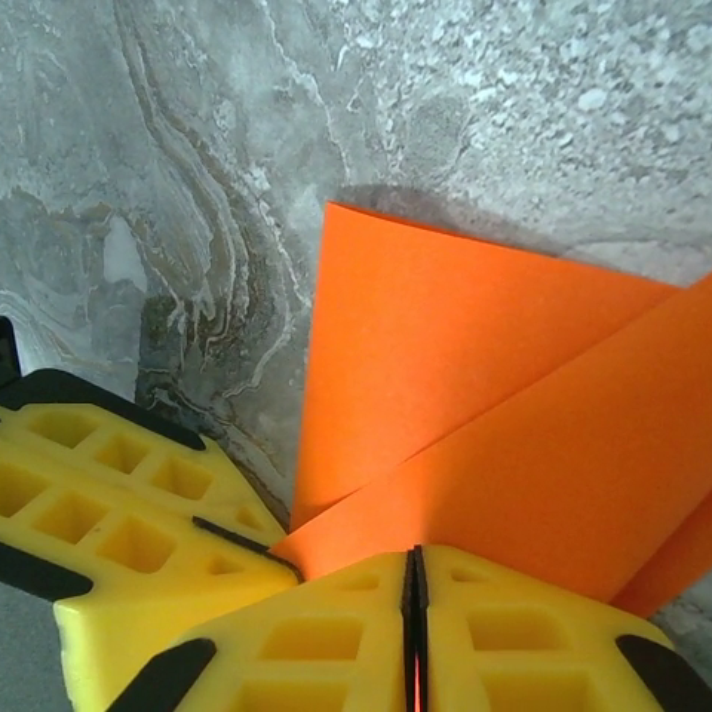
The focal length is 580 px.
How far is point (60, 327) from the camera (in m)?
0.17
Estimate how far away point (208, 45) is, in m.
0.11
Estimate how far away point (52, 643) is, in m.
0.08
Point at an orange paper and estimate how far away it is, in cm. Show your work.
Location: (617, 441)
Opposite edges: (529, 386), (645, 559)
Span in the image = √((645 - 529)² + (559 - 386)²) = 208 px
Physical span ≈ 2.6 cm
Distance = focal length · physical span / span in the image = 580 · 2.6 / 208 = 7.2 cm
